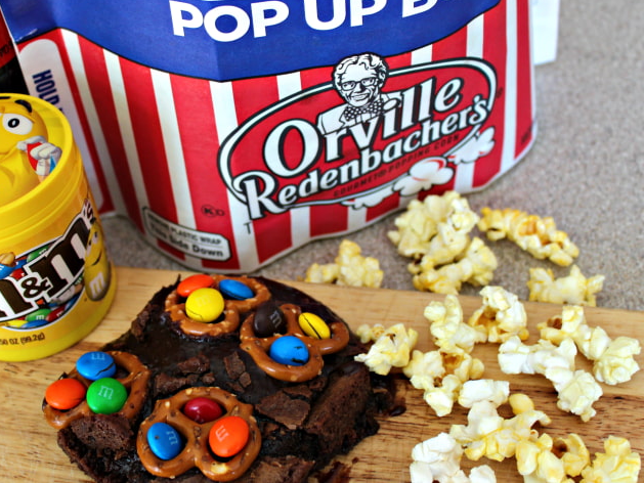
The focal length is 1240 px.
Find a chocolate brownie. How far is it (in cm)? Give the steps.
Pixel: (237, 389)
Opposite edges: (46, 416), (384, 377)
Size in the image = √((384 − 46)² + (416 − 377)²) = 340 px
Physical size ≈ 11.2 cm
Distance from the camera = focal length × physical size / size in the image = 1240 × 11.2 / 340 = 40.8 cm
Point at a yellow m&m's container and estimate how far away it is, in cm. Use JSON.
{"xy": [4, 224], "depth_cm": 40.3}
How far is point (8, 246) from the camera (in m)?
0.408
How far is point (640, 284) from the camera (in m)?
0.474
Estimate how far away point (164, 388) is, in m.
0.406
